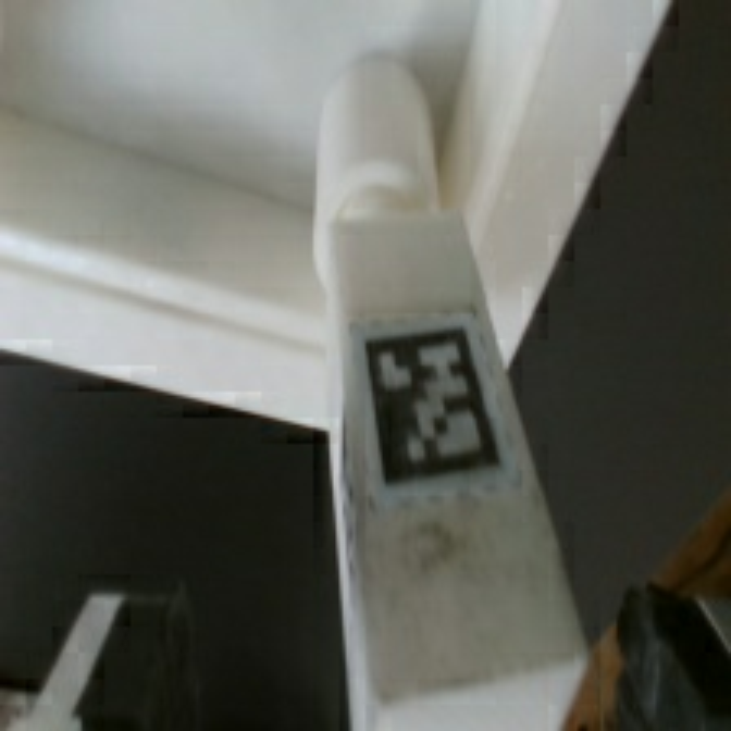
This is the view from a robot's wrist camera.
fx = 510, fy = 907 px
Input: How far off is the panel at (132, 262) from whoever took this picture?
Output: 13.9 cm.
Input: Has the spot at (667, 50) got more than 8 cm of space between it and the camera?
Output: Yes.
Input: What depth does the camera see the leg at (425, 409) at?
Output: 9.3 cm.
